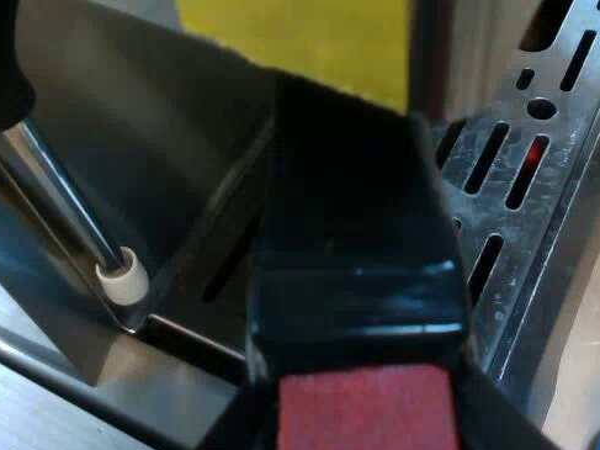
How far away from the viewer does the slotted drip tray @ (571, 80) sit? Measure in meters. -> 0.30 meters
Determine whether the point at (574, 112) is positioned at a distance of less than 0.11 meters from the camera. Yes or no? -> no
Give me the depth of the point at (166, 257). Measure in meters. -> 0.26 meters
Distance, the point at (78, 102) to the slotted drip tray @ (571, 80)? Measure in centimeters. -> 20 centimeters
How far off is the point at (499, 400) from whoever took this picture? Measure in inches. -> 3 inches
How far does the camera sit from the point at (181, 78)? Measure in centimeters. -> 23 centimeters
